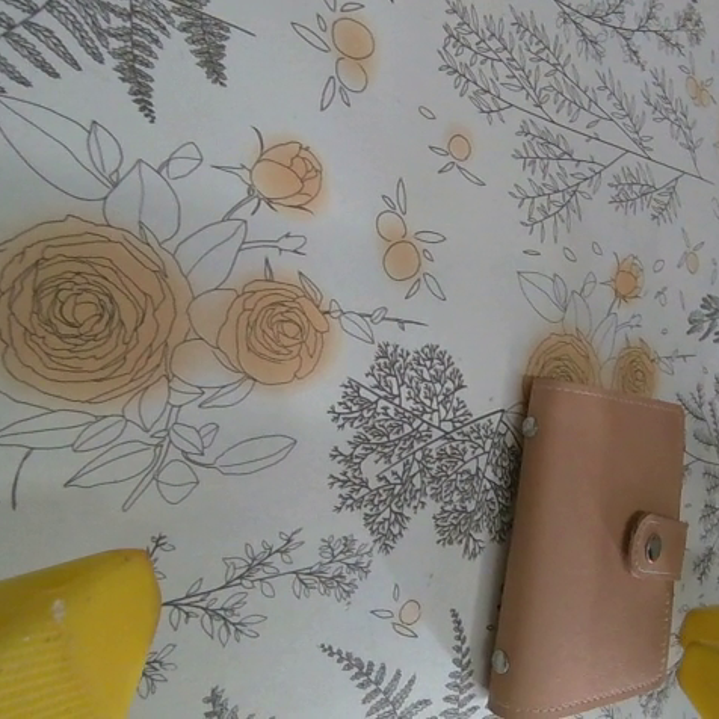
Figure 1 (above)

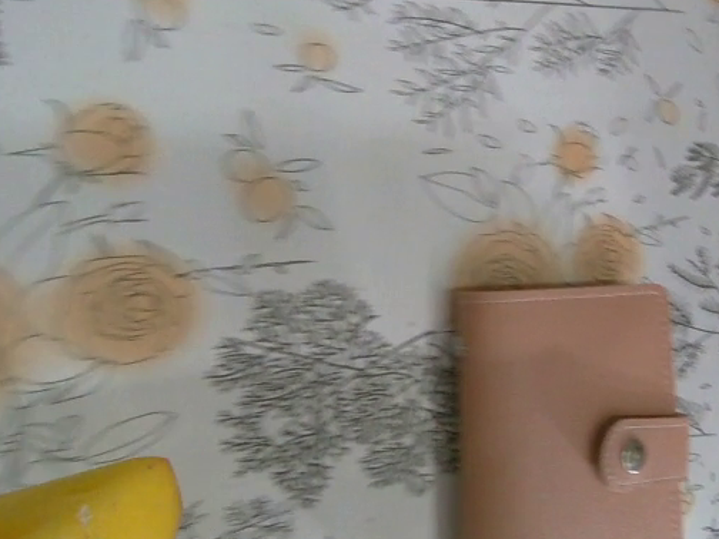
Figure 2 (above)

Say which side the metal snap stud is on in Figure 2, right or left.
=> right
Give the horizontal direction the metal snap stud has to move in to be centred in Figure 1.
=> left
